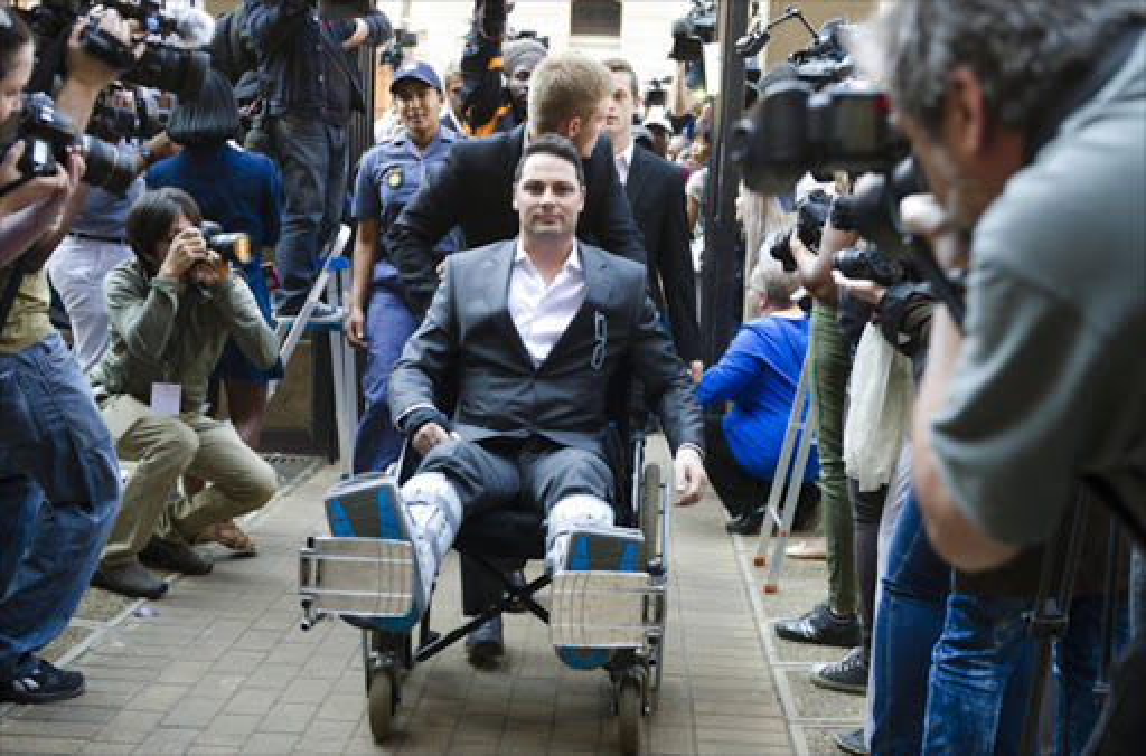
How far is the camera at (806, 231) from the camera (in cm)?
427.0
